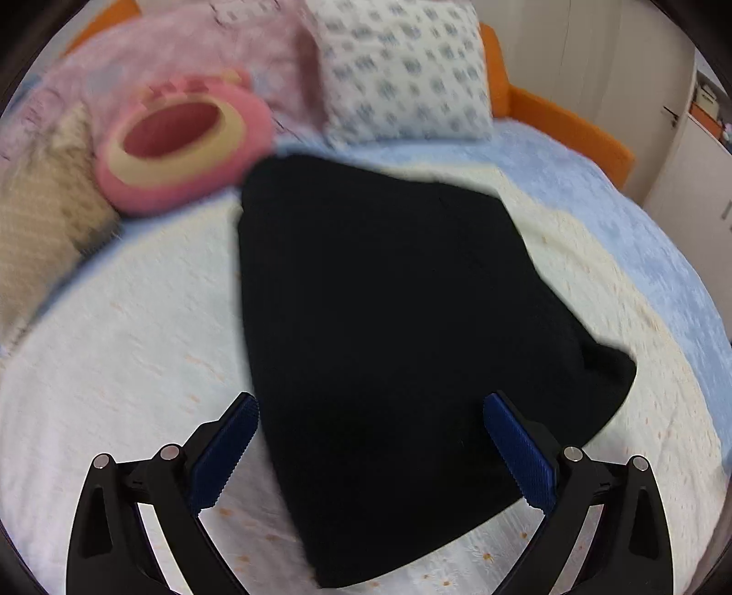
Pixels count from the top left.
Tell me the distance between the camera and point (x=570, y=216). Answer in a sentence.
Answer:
That's 0.330 meters.
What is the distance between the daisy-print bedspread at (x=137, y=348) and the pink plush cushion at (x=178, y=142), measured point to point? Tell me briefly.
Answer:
approx 0.302 meters
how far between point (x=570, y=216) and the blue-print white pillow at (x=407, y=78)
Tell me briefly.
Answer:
About 0.378 meters.
